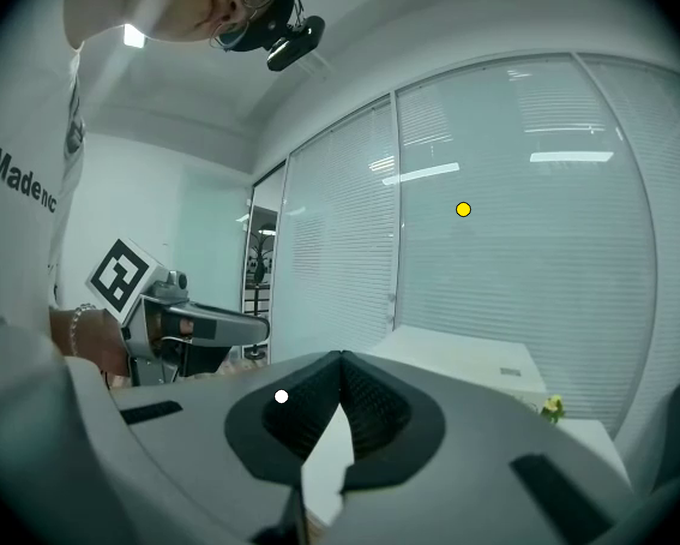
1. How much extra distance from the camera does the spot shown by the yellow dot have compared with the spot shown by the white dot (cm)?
about 53.6 cm
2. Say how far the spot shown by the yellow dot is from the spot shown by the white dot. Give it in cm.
about 77.6 cm
